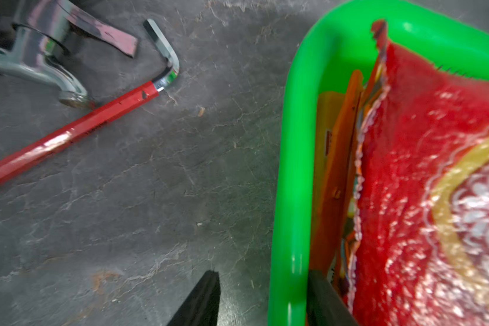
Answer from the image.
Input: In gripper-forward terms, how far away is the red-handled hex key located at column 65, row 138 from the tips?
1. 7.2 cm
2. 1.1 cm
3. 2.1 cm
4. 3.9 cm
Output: 1. 7.2 cm
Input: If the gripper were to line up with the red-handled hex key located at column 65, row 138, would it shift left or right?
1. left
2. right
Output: 1. left
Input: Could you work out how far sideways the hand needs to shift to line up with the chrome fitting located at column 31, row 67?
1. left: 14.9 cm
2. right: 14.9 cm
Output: 1. left: 14.9 cm
